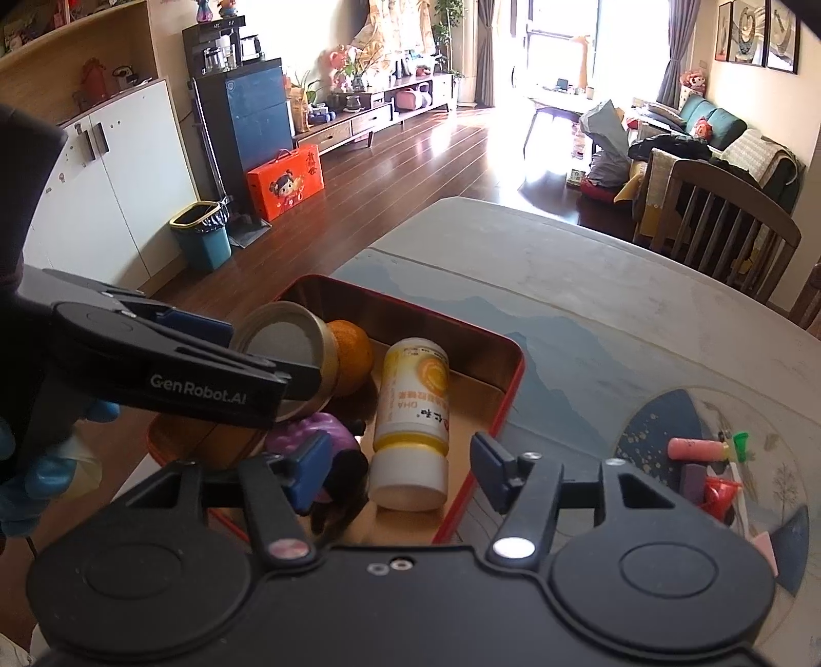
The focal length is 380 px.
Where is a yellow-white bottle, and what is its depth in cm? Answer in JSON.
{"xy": [409, 466], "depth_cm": 19.2}
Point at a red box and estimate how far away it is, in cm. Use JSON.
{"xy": [289, 179], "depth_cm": 194.4}
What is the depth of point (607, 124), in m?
1.708
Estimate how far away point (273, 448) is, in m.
0.210
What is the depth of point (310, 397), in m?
0.188
